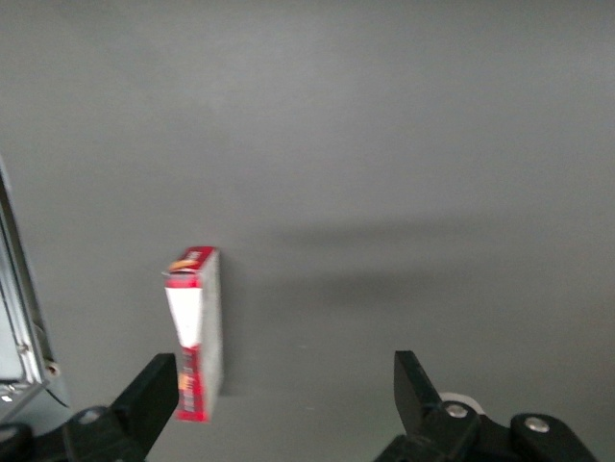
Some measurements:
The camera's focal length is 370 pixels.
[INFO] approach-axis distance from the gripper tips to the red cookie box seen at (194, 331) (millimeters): 276
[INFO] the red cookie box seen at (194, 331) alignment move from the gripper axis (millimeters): left by 127, down by 111
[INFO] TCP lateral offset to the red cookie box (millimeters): left by 127
